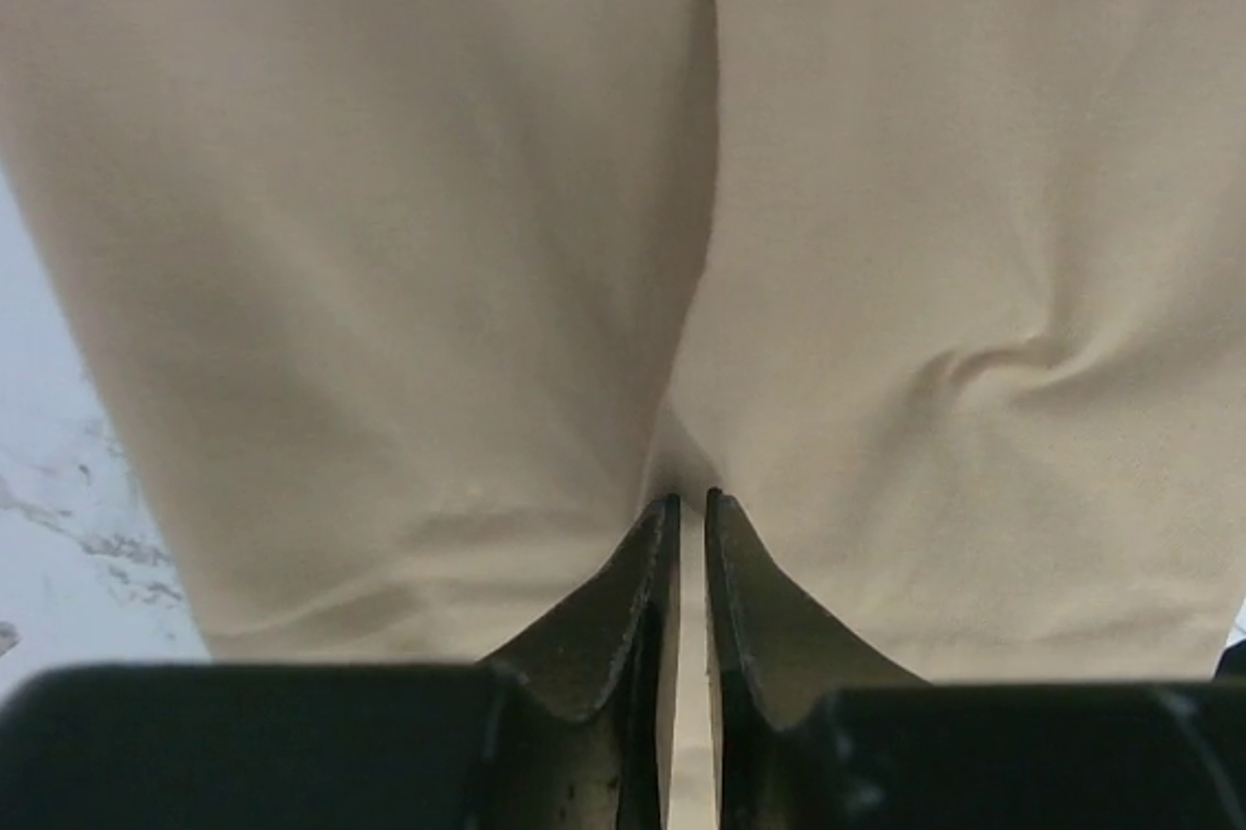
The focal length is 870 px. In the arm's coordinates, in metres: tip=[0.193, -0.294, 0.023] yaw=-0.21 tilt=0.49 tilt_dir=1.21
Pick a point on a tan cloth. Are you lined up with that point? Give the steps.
Tan cloth: pixel (934, 216)
Spot straight below the gripper: (688, 507)
Offset right in the image ~ 0.039 m
Offset up in the image ~ 0.050 m
Image right, in the arm's axes = (cos(yaw), sin(yaw)) = (cos(-0.21), sin(-0.21)) = (0.978, -0.208)
Image up, in the arm's axes = (-sin(yaw), cos(yaw)) = (0.208, 0.978)
Move = offset right * image right + offset up * image up = 0.039 * (0.978, -0.208) + 0.050 * (0.208, 0.978) = (0.049, 0.041) m
Target = tip + move = (0.193, -0.294) + (0.049, 0.041) = (0.242, -0.253) m
Length of the move = sqrt(0.049**2 + 0.041**2) = 0.064 m
Lined up (within 0.02 m)? 0.064 >= 0.02, so no
